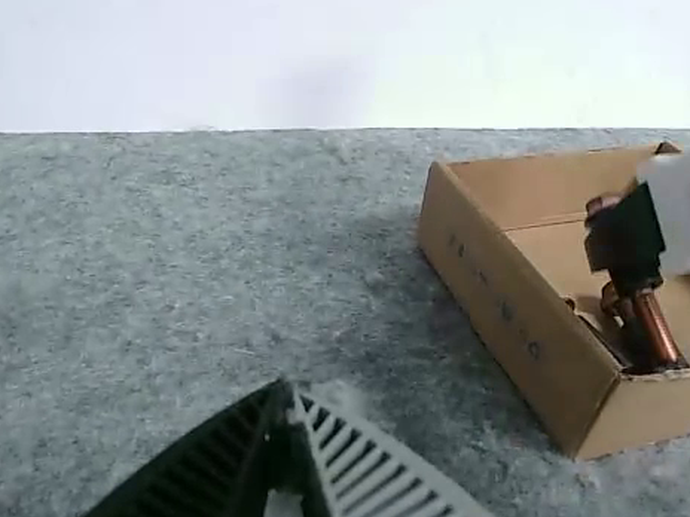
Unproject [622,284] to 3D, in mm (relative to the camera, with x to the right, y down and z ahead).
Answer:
(111, 11, 273)

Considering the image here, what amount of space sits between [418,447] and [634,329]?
11.6 centimetres

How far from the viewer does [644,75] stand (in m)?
0.500

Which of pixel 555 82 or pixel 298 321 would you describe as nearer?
pixel 298 321

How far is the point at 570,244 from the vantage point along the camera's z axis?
0.376 metres

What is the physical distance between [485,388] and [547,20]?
0.290 metres

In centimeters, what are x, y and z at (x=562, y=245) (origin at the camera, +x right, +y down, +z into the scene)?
(12.0, -0.7, 37.4)

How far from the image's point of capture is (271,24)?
42.5cm

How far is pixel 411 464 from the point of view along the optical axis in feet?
0.337

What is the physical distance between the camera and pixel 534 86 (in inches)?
19.22

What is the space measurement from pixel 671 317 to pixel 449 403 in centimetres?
13.5

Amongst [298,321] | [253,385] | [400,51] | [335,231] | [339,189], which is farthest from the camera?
[400,51]

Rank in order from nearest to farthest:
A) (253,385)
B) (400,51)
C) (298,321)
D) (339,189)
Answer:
(253,385)
(298,321)
(339,189)
(400,51)

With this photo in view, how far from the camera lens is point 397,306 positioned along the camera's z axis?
32.0cm

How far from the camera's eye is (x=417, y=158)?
0.448m

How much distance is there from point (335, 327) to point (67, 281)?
0.128 m

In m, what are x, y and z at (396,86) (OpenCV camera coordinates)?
(0.035, -0.117, 0.467)

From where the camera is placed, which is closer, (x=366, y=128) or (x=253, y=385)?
(x=253, y=385)

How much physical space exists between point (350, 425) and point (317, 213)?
0.911 ft

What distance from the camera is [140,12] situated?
406mm

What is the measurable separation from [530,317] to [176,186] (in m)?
0.223

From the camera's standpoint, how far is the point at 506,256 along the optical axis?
27.9cm

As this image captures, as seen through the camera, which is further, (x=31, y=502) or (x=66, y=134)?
(x=66, y=134)
